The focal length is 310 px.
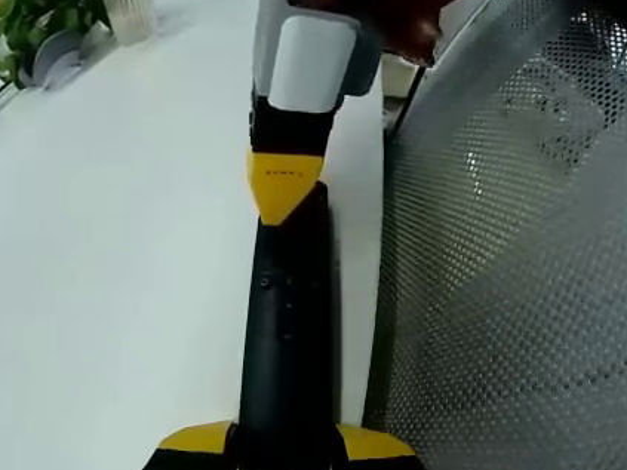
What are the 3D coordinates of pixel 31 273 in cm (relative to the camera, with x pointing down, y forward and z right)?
(2.1, 14.8, -19.1)

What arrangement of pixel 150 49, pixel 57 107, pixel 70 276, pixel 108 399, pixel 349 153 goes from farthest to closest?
pixel 150 49
pixel 57 107
pixel 349 153
pixel 70 276
pixel 108 399

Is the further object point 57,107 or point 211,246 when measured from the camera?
point 57,107

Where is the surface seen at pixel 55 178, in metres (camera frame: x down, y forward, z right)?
(-0.056, 0.199, -0.219)

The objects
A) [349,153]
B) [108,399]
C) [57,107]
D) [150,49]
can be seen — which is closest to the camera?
[108,399]

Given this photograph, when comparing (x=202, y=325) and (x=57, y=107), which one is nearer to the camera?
(x=202, y=325)

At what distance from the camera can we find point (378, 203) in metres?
0.182

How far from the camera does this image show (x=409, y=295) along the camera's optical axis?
5.97 inches

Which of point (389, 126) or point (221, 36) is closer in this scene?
point (389, 126)

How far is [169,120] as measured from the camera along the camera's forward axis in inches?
9.31

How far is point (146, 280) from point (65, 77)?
453mm

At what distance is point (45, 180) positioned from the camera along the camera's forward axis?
19.9 centimetres

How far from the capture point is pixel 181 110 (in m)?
0.245

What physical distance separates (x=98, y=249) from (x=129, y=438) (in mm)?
115

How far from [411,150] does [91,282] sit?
0.213m

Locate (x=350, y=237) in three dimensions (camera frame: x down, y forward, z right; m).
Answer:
(0.002, 0.168, 0.020)

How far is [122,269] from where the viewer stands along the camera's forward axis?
0.506ft

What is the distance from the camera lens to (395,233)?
0.177m

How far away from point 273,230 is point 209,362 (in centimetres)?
6.9

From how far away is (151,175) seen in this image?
0.197m

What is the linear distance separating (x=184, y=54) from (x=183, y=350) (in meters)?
0.365

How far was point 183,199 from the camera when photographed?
0.606 ft

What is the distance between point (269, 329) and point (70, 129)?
0.304 meters
